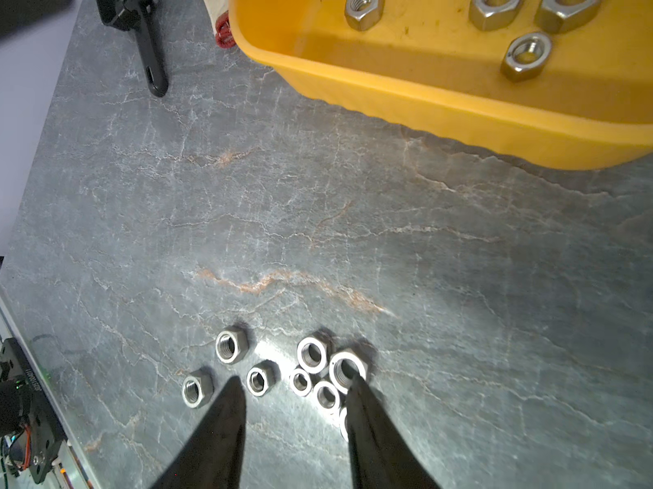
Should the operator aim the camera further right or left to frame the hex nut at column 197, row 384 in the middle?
Left.
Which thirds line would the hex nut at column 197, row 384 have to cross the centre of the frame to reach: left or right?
Right.
